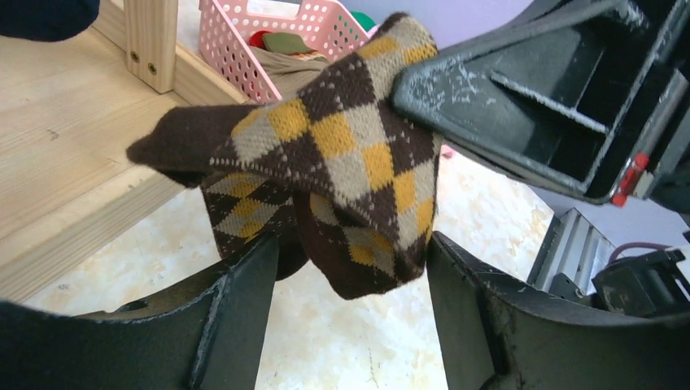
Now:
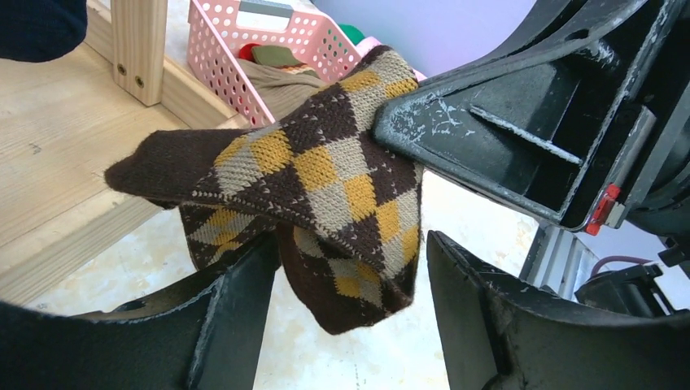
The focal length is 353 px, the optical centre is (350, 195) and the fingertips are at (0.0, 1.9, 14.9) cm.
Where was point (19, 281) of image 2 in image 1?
[41, 261]
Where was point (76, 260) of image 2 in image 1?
[95, 242]
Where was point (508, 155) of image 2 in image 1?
[529, 125]
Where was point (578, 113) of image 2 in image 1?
[603, 80]
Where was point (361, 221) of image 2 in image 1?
[378, 190]
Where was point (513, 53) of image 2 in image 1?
[535, 19]
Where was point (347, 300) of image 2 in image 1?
[361, 267]
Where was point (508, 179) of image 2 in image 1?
[530, 150]
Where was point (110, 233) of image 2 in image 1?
[126, 216]
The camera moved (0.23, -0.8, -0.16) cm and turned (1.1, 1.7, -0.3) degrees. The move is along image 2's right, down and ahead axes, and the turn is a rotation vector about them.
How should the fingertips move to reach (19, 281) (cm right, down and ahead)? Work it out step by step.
Match in image 1: (41, 261)
Lens distortion: small
Without the rotation = (41, 261) rotated by (-1.1, -1.7, 0.3) degrees = (20, 268)
Parallax in y = 268 - 281 = -13 px
Pixels from centre = 268 - 195 = 73 px
Depth = (focal length · move down - pixels from centre · move ahead) / parallax = (353 · (-0.8) - 73 · (-0.16)) / (-13) = (-282.4 - (-11.68)) / (-13) = -270.72 / (-13) = 20.8 cm
Right of the camera ≈ -19.8 cm
Down from the camera ≈ 5.2 cm
Offset = (right, down, depth) - fingertips = (-19.8, 5.2, 20.8) - (0.0, 1.9, 14.9) = (-19.8, 3.3, 5.9) cm
Between the fingers? no
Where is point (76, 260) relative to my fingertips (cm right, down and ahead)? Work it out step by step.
Match in image 1: (95, 242)
Lens distortion: small
Without the rotation = (95, 242) rotated by (-1.1, -1.7, 0.3) degrees = (78, 249)
Parallax in y = 249 - 260 = -11 px
Pixels from centre = 249 - 195 = 54 px
Depth = (focal length · move down - pixels from centre · move ahead) / parallax = (353 · (-0.8) - 54 · (-0.16)) / (-11) = (-282.4 - (-8.64)) / (-11) = -273.76 / (-11) = 24.9 cm
Right of the camera ≈ -19.7 cm
Down from the camera ≈ 4.7 cm
Offset = (right, down, depth) - fingertips = (-19.7, 4.7, 24.9) - (0.0, 1.9, 14.9) = (-19.7, 2.8, 10.0) cm
Between the fingers? no
